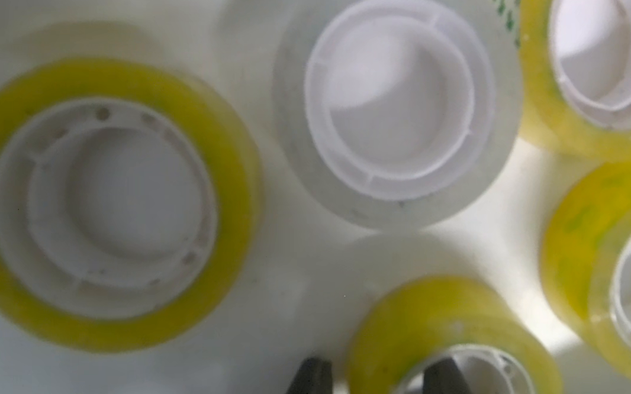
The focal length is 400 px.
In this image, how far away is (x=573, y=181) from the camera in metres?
0.093

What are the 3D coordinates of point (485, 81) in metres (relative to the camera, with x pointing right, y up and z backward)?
(0.032, 0.020, -0.069)

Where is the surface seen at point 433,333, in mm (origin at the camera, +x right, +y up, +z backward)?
(26, -27, -86)

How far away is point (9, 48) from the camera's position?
0.084 metres

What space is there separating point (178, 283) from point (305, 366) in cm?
3.4

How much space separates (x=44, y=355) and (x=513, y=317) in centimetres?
10.6

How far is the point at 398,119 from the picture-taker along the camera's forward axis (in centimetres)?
8.8

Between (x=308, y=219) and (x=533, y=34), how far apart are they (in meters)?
0.059

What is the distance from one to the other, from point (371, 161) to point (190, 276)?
42 mm

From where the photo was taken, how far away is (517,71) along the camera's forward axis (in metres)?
0.069

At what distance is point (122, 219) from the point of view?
91 mm

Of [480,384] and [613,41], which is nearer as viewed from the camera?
[613,41]

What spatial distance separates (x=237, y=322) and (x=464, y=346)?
5.1 centimetres

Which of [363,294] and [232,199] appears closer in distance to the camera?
[232,199]

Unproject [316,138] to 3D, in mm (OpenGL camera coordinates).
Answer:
(1, 10, -72)

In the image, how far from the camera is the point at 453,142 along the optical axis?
0.073 m

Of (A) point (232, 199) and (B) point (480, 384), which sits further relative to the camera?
(B) point (480, 384)

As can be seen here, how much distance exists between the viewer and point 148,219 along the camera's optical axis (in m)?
0.092

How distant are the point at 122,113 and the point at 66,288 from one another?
3.1 centimetres

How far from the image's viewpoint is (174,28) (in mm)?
81

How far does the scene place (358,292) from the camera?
3.87 inches
